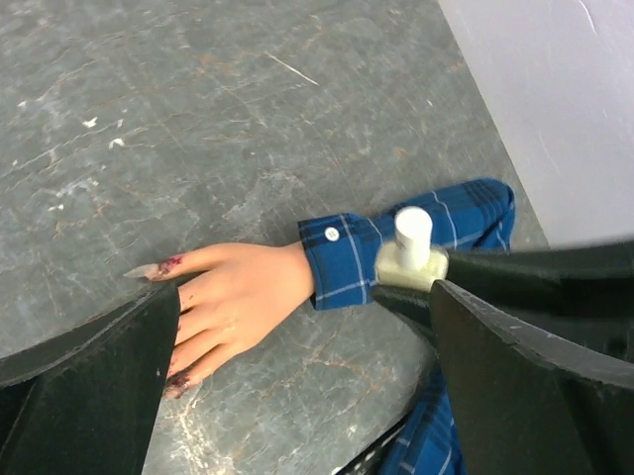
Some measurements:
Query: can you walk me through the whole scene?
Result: a fake-looking hand in a blue plaid sleeve lies on a scuffed grey floor, with dark red marks around some of its fingertips. black gripper jaws come in from the bottom corners, and a blurry dark arm-like thing with a white piece at its end reaches in from the right. a plain pale surface fills the upper right corner.
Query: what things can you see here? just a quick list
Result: a fake-looking hand, a blue plaid sleeve with a button, a small white cylindrical piece, dark gripper parts, a scuffed grey floor and a pale wall-like surface.
Query: how far from the smeared red nails near 170,265 are the gripper tips right now
Report lengths in millimetres.
Result: 204
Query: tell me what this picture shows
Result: it's a close view from above of an artificial-looking hand and a plaid sleeve on a worn grey floor, with a gripper's dark jaws in front.
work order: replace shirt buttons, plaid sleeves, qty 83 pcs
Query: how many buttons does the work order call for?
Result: 83 pcs
